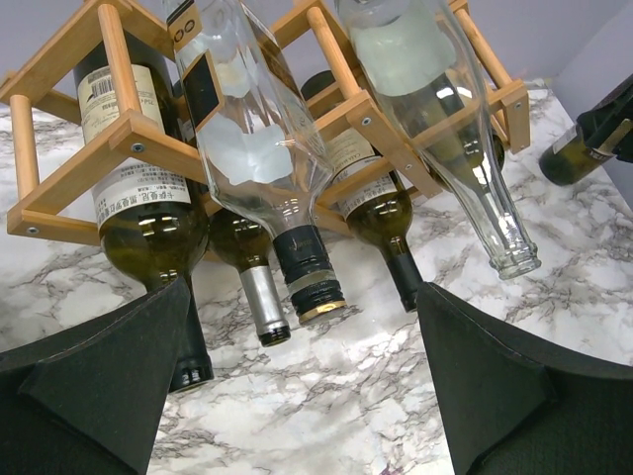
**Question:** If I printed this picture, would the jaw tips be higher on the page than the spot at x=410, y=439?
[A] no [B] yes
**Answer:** [B] yes

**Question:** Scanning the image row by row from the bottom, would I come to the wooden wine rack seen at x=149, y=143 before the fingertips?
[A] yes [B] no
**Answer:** [B] no

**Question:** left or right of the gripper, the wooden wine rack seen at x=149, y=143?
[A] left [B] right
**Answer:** [A] left

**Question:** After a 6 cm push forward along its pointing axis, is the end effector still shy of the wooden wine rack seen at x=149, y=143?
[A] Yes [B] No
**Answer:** [A] Yes

